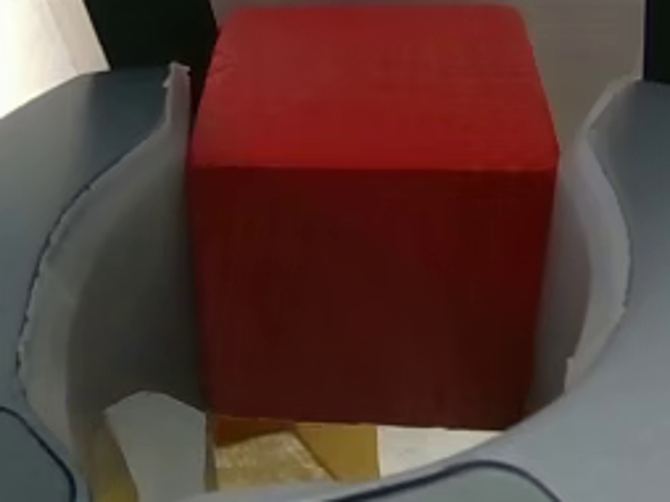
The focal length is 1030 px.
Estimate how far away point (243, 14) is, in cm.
14.1
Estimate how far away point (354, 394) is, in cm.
11.9
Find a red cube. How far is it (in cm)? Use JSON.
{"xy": [373, 151], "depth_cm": 10.8}
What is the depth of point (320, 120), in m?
0.115
